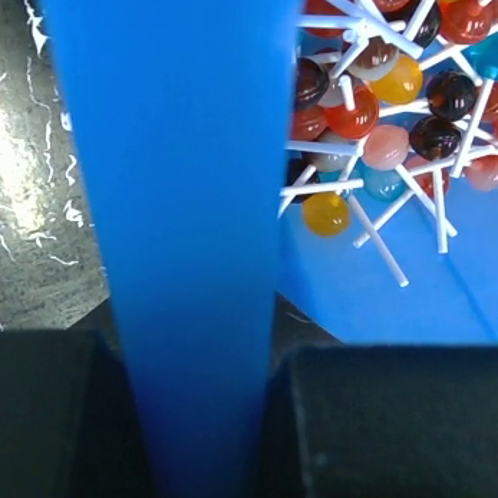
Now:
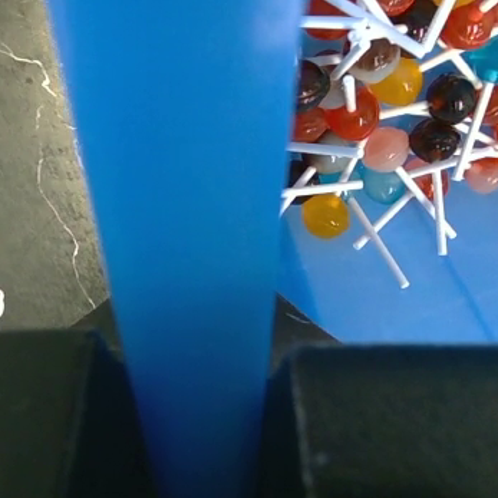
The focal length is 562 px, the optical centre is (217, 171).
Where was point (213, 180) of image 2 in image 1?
moved
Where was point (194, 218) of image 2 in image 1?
moved
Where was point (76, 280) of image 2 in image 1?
hidden
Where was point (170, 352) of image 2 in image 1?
on the gripper
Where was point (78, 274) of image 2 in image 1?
hidden
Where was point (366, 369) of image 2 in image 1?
on the gripper
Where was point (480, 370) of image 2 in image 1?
on the gripper
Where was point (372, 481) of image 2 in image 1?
on the gripper
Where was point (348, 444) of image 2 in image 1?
on the gripper
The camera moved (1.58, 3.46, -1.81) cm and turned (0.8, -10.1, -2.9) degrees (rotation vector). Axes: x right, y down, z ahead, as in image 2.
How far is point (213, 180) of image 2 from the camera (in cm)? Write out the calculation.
Match in image 1: it moved, so can't triangulate
Depth ~ 3.6 cm
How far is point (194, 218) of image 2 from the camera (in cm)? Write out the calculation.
Match in image 1: it moved, so can't triangulate
Depth ~ 3.8 cm
